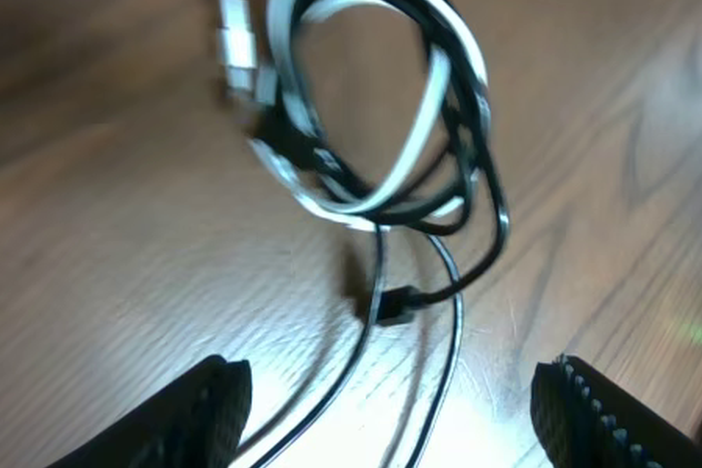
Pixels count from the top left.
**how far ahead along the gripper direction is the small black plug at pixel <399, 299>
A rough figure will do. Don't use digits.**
one hundred twenty-four millimetres

